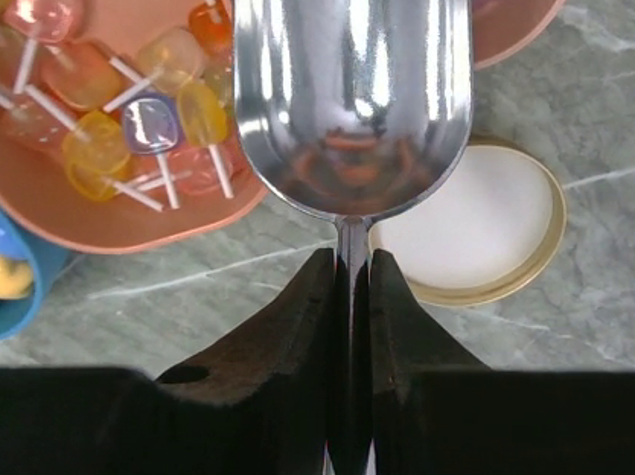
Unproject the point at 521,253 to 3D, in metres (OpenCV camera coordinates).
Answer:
(0.095, 0.008, 0.273)

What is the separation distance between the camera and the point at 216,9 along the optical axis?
0.202 metres

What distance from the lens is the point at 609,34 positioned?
215 millimetres

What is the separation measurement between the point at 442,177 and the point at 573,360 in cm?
22.4

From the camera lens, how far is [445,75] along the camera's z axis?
0.431 feet

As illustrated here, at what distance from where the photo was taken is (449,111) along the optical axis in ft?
0.437

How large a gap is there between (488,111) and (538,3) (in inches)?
2.49

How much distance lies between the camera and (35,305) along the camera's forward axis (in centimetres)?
23.7

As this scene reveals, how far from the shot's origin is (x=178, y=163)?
0.225 m

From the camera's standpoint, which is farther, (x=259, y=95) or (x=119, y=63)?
(x=119, y=63)

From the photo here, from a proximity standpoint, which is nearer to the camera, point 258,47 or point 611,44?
point 258,47

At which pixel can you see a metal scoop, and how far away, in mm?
(351,11), 125 mm

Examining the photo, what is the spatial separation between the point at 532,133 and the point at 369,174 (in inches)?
5.24

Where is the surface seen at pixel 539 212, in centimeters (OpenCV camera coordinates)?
(9.9, -1.1, 26.0)

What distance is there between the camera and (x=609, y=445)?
1.27 inches

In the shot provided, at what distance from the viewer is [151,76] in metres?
0.214

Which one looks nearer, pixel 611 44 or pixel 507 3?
pixel 507 3

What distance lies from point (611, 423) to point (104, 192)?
0.225 meters
